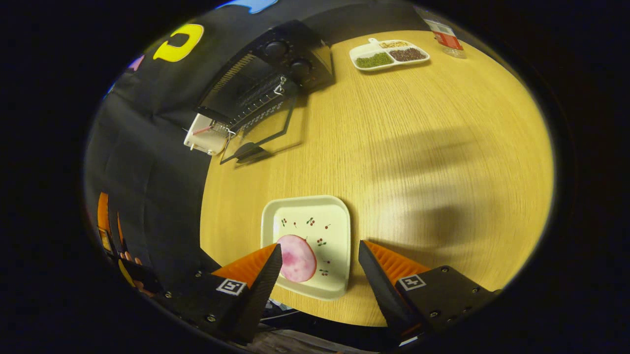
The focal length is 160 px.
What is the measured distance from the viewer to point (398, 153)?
164 millimetres

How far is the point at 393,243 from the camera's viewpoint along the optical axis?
0.138 meters

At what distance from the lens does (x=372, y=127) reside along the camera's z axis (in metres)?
0.193

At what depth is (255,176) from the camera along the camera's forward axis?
0.315 metres

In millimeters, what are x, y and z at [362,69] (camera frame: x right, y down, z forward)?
(89, -244, 218)

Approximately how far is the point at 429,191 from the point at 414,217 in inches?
1.36

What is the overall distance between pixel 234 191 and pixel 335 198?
0.947 feet

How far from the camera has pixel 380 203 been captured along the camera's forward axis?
0.160 m

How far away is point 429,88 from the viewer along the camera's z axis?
149 millimetres

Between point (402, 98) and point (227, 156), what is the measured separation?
0.383 metres

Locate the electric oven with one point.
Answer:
(275,64)

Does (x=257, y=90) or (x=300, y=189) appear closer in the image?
(x=300, y=189)

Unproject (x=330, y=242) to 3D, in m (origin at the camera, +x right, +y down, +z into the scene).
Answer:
(0.018, 0.084, 0.175)

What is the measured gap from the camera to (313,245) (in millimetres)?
187

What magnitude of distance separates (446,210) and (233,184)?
43.2 centimetres

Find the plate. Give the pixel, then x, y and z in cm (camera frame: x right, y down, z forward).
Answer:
(334, 231), at (2.3, 6.8, 17.7)

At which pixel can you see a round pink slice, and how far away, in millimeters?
(297,258), 183 millimeters

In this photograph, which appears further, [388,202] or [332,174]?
[332,174]

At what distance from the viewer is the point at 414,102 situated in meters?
0.162

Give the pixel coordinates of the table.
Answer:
(443, 147)
